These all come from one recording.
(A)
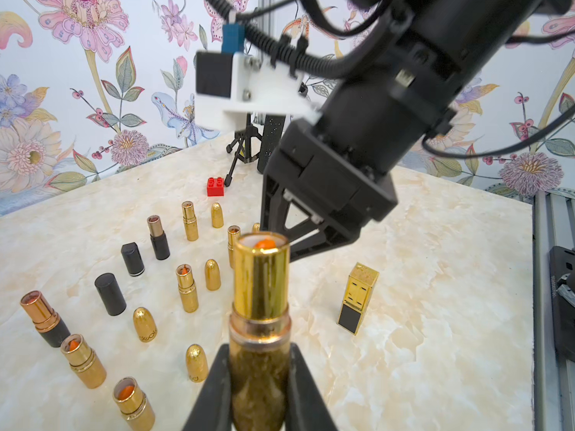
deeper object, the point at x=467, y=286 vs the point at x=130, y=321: the point at x=467, y=286
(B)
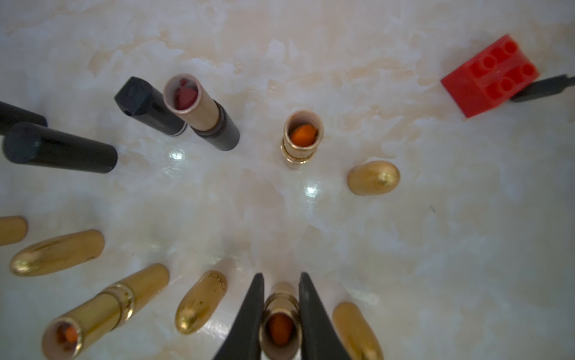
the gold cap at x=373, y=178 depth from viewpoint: 4 in
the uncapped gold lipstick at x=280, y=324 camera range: 3 in
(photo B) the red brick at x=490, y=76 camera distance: 5 in
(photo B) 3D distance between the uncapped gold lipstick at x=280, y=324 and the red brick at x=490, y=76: 7 in
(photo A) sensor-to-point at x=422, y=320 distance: 13 in
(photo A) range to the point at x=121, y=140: 22 in
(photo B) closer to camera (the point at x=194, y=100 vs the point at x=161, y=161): the point at x=194, y=100
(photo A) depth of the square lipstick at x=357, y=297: 11 in
